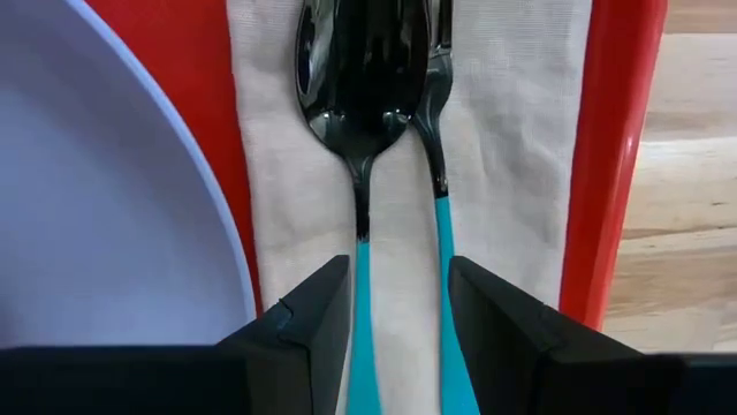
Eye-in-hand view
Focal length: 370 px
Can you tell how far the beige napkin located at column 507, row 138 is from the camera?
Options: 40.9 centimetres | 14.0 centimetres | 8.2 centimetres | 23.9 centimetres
14.0 centimetres
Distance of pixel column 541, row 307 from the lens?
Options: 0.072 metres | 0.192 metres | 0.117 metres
0.072 metres
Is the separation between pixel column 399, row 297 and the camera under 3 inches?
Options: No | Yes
No
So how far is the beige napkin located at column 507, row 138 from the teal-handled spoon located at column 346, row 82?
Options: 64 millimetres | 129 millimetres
64 millimetres
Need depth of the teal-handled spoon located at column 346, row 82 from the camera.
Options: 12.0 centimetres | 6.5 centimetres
12.0 centimetres
